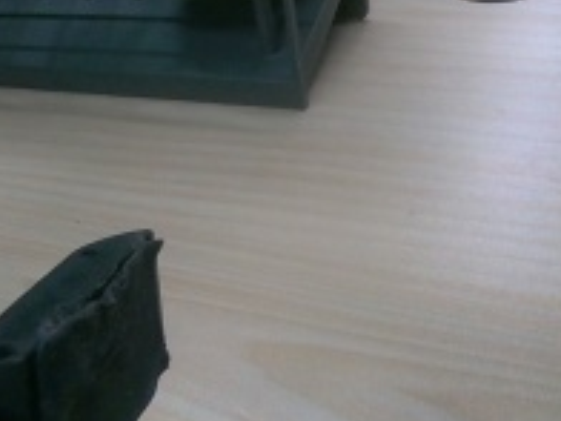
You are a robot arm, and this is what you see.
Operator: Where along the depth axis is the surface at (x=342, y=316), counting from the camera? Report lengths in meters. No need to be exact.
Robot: Somewhere near 0.18m.
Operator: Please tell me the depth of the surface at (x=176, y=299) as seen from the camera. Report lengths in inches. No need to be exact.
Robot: About 8in from the camera.
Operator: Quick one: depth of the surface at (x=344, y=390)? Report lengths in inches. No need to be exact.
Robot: 6in, roughly.
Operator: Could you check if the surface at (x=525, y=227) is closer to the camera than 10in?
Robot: Yes
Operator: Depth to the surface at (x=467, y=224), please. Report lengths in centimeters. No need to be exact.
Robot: I'd say 20cm.
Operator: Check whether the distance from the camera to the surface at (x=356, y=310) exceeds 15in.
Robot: No
